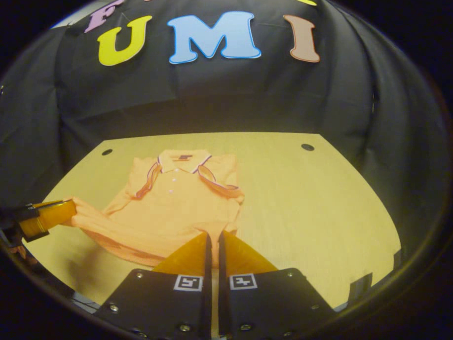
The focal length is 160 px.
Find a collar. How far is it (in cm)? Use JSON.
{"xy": [185, 160], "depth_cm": 47.3}
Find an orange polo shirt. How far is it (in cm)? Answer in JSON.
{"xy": [179, 200], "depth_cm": 34.6}
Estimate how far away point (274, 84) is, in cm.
50.8
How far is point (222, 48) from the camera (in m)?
0.44
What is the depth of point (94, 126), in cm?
65.0
